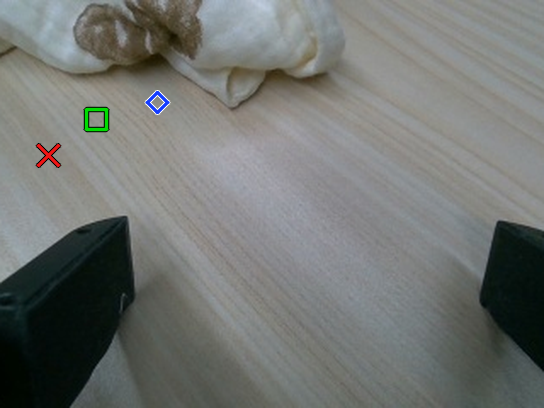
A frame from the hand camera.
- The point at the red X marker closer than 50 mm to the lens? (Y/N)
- N.
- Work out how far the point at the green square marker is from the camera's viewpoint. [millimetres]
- Approximately 124 mm.
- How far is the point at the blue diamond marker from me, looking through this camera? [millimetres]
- Approximately 128 mm.
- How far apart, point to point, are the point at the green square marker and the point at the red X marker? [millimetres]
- Approximately 19 mm.
